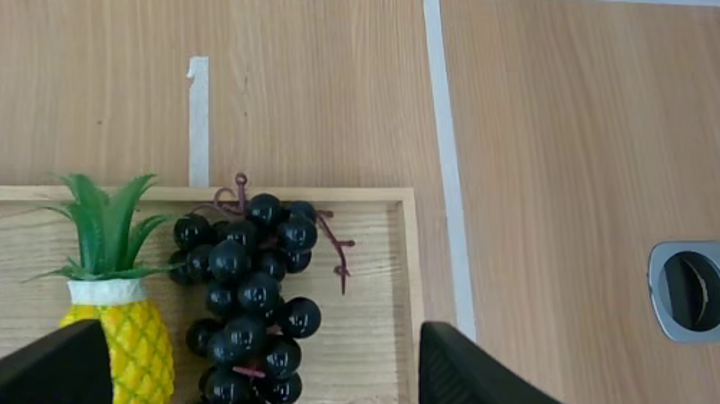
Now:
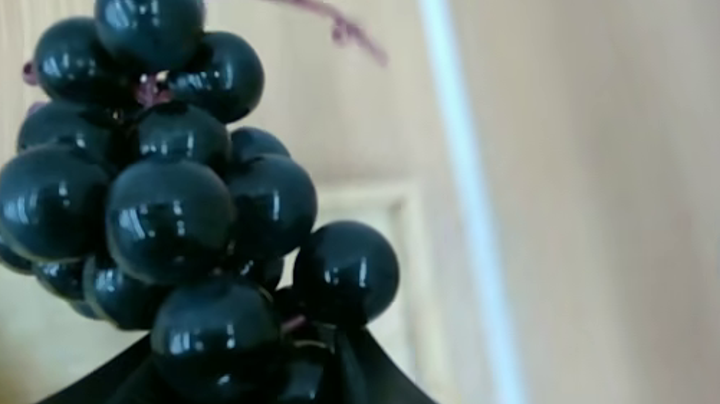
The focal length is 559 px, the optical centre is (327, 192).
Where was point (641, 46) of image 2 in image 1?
[599, 94]
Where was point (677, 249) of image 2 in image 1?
[611, 258]
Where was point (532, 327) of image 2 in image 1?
[493, 309]
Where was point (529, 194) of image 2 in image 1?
[499, 205]
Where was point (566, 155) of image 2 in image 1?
[531, 177]
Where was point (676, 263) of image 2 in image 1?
[609, 269]
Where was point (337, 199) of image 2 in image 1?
[350, 195]
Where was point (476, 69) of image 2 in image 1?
[466, 101]
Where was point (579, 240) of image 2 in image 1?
[536, 245]
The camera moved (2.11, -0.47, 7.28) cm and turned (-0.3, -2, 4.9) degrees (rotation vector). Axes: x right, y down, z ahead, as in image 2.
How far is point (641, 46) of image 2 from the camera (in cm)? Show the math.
Match in image 1: (599, 94)
Lens distortion: small
Corrected for the turn = (599, 94) rotated by (0.3, 2, -4.9) degrees = (614, 65)
Disparity in x = 614 - 641 = -27 px
Pixels from centre = 614 - 327 = 287 px
Depth = (focal length * move right - pixels from centre * move ahead) / disparity = (559 * 2.11 - 287 * 7.28) / (-27) = (1179.49 - 2089.36) / (-27) = -909.87 / (-27) = 33.7 cm
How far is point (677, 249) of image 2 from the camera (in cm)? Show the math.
Match in image 1: (611, 258)
Lens distortion: small
Corrected for the turn = (611, 258) rotated by (0.3, 2, -4.9) degrees = (640, 230)
Disparity in x = 640 - 677 = -37 px
Pixels from centre = 640 - 327 = 313 px
Depth = (focal length * move right - pixels from centre * move ahead) / disparity = (559 * 2.11 - 313 * 7.28) / (-37) = (1179.49 - 2278.64) / (-37) = -1099.15 / (-37) = 29.7 cm
